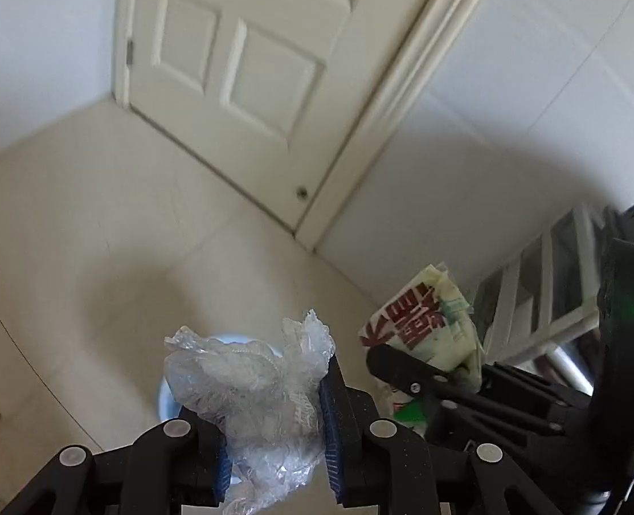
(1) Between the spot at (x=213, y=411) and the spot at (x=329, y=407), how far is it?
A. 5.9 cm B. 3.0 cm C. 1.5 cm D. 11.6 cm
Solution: B. 3.0 cm
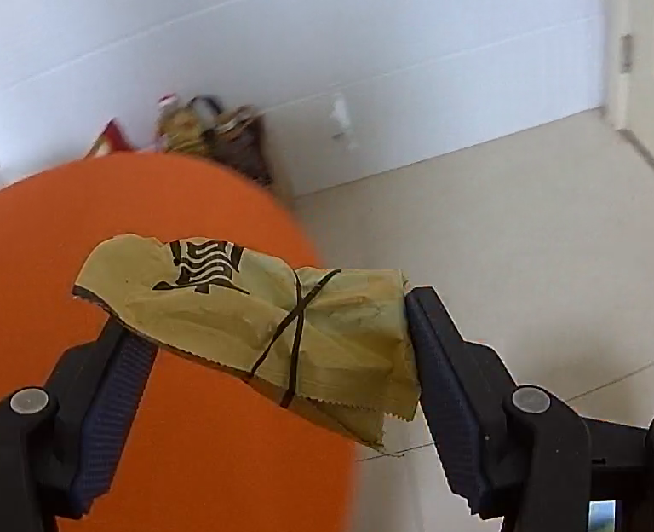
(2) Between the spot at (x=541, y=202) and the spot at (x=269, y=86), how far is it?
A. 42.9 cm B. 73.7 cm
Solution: B. 73.7 cm
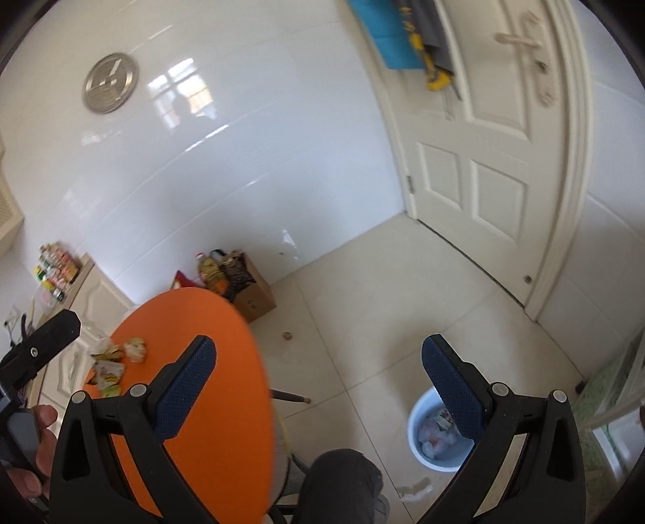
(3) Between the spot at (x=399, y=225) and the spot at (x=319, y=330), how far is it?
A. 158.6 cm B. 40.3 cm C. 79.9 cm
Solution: C. 79.9 cm
